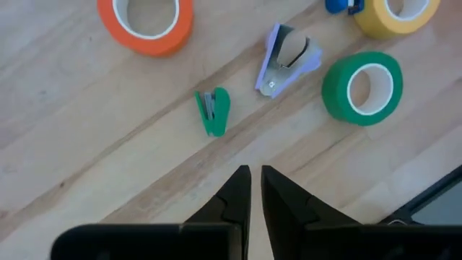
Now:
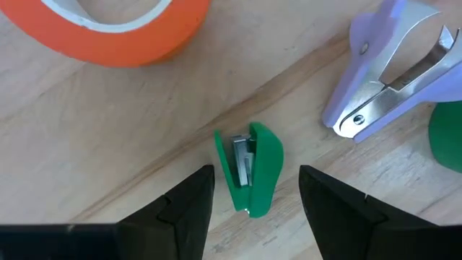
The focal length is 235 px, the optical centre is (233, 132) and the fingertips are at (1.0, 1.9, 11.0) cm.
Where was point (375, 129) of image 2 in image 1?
[281, 89]
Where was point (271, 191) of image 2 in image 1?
[225, 120]
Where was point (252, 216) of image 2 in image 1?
[215, 135]
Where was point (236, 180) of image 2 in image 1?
[206, 116]
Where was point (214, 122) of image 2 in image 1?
[195, 87]
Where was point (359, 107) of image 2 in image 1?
[271, 77]
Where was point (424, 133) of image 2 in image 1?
[320, 98]
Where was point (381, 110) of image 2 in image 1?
[282, 78]
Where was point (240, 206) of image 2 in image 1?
[209, 129]
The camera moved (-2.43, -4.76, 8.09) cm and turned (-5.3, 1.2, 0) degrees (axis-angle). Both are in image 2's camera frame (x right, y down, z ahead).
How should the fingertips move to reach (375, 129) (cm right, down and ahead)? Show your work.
Match in image 1: (281, 89)
Lens distortion: small
With the camera's turn undone = (281, 89) rotated by (5.3, -1.2, 0) degrees = (277, 66)
Disparity in x = 277 - 375 = -98 px
Pixels from centre = 277 - 233 = 44 px
Depth = (focal length * move right - pixels from centre * move ahead) / disparity = (235 * (-2.43) - 44 * 8.09) / (-98) = (-571.05 - 355.96) / (-98) = -927.01 / (-98) = 9.5 cm
Right of the camera = (x - centre x) * depth / focal length = (375 - 233) * 9.5 / 235 = 5.7 cm
Down from the camera = (y - centre y) * depth / focal length = (129 - 132) * 9.5 / 235 = -0.1 cm
From the fingertips = (right, down, depth) - fingertips = (5.7, -0.1, 9.5) - (1.0, 1.9, 11.0) = (4.7, -2.0, -1.5) cm
Would the fingertips close on that exact spot? no
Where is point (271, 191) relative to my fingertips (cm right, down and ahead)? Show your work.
Match in image 1: (225, 120)
Lens distortion: small
With the camera's turn undone = (225, 120) rotated by (5.3, -1.2, 0) degrees = (220, 98)
Disparity in y = 98 - 191 = -93 px
Pixels from centre = 98 - 132 = -34 px
Depth = (focal length * move down - pixels from centre * move ahead) / disparity = (235 * (-4.76) - (-34) * 8.09) / (-93) = (-1118.6 - (-275.06)) / (-93) = -843.54 / (-93) = 9.1 cm
Right of the camera = (x - centre x) * depth / focal length = (271 - 233) * 9.1 / 235 = 1.5 cm
Down from the camera = (y - centre y) * depth / focal length = (191 - 132) * 9.1 / 235 = 2.3 cm
From the fingertips = (right, down, depth) - fingertips = (1.5, 2.3, 9.1) - (1.0, 1.9, 11.0) = (0.5, 0.4, -1.9) cm
Would the fingertips close on that exact spot? yes
